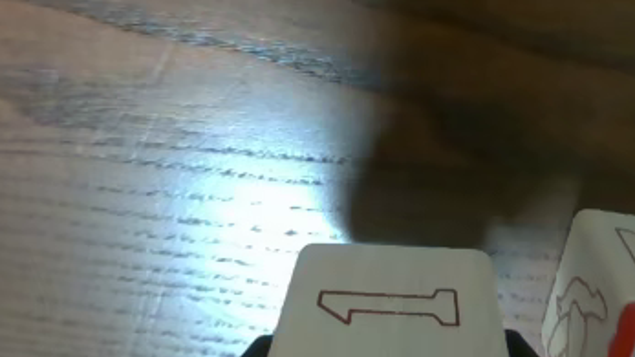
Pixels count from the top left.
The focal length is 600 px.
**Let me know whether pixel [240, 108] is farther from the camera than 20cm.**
nope

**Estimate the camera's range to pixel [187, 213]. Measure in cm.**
12.3cm

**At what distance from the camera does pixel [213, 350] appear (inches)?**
5.3in

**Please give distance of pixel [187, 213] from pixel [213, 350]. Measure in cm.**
3.3cm

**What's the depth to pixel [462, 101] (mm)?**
104mm

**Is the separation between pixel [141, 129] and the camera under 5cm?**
nope

